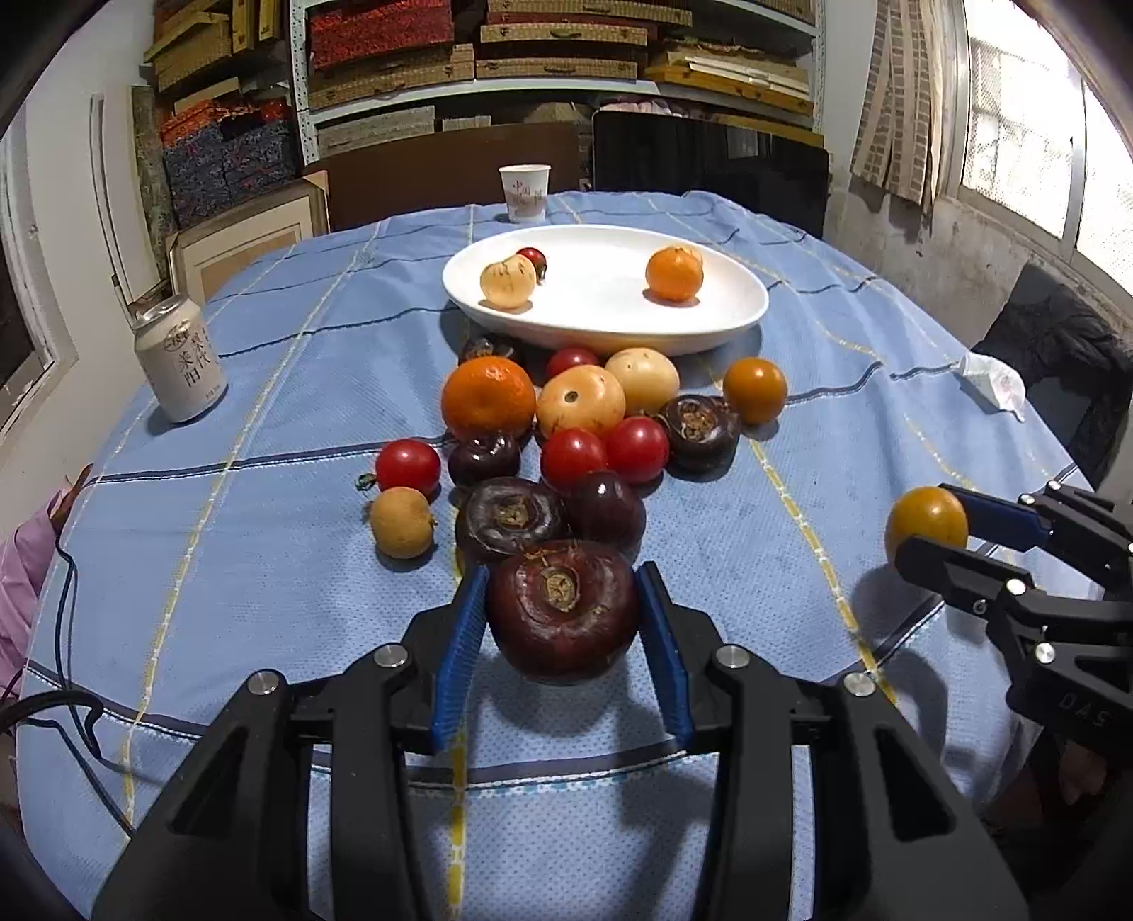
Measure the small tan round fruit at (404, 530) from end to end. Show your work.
Real size ≈ 2.9 cm
Edges: (391, 488), (413, 557)
Size in pixels = √((413 - 391)² + (557 - 488)²) = 72 px
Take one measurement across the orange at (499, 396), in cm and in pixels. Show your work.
Real size ≈ 4.4 cm
Edges: (441, 400), (534, 394)
Size in pixels = √((534 - 441)² + (400 - 394)²) = 93 px
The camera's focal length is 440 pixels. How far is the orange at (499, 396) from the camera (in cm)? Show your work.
Distance = focal length · real size / size in pixels = 440 · 4.4 / 93 = 20.8 cm
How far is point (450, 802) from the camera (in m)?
0.102
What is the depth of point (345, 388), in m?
0.263
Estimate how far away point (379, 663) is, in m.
0.073
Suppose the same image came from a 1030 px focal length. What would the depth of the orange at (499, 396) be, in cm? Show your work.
Distance = focal length · real size / size in pixels = 1030 · 4.4 / 93 = 48.7 cm
